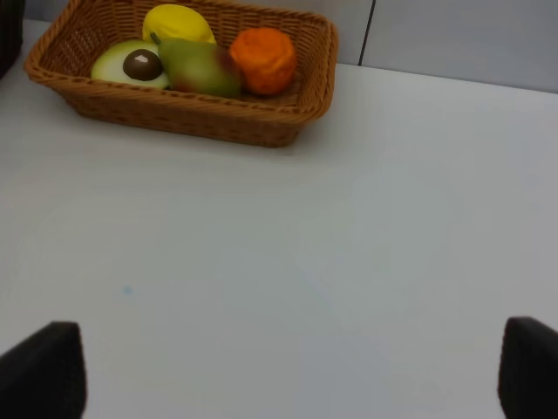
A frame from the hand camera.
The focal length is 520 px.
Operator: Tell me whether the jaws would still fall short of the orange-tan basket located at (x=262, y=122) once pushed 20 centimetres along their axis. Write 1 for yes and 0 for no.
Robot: 1
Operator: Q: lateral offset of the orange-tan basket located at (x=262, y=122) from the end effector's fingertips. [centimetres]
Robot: 1.7 centimetres left
